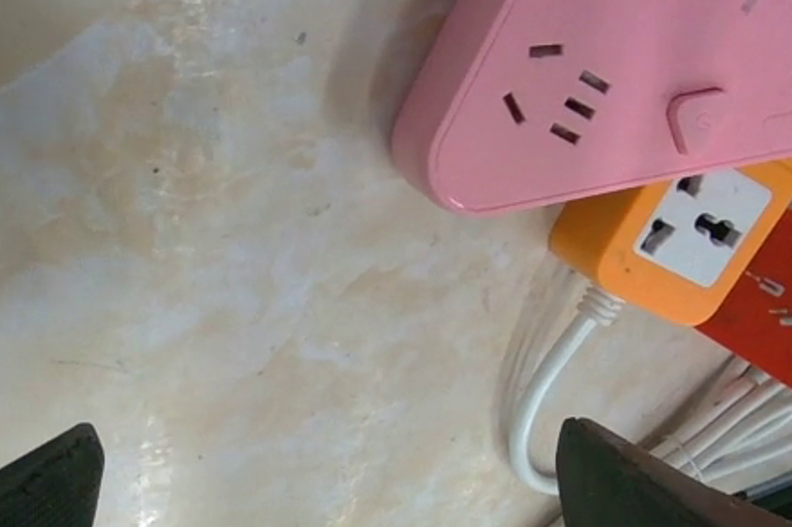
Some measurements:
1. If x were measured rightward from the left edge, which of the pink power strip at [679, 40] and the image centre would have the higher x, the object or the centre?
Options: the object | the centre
the object
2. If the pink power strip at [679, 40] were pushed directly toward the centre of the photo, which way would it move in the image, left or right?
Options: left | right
left
